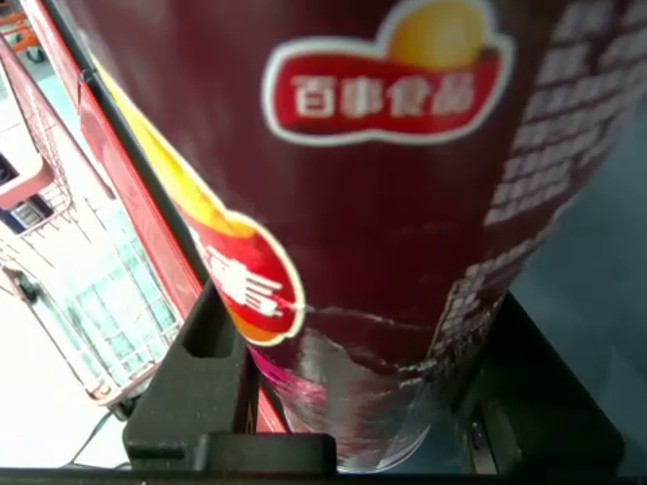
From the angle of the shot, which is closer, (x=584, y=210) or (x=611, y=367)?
(x=611, y=367)

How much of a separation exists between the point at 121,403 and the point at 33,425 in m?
0.229

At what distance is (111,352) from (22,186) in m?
0.761

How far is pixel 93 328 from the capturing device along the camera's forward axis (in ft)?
4.144

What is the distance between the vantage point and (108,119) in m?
0.307

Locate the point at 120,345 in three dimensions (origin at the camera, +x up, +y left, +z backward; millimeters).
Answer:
(-285, 559, -1226)

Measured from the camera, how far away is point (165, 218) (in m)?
0.257

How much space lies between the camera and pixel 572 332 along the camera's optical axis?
0.215m

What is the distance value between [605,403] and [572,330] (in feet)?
0.111

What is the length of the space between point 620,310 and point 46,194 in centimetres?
69.2

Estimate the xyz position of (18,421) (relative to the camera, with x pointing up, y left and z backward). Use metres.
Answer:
(-0.468, 0.798, -1.153)

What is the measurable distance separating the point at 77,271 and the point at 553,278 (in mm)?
1406

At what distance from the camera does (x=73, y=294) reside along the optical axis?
1320 mm

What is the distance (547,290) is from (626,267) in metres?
0.044

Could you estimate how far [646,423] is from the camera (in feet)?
0.628

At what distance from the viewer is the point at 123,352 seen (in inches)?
47.97

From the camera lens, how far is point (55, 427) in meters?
1.144

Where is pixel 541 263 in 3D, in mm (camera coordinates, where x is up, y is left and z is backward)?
(-11, -114, -237)

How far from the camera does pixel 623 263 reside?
0.234 m
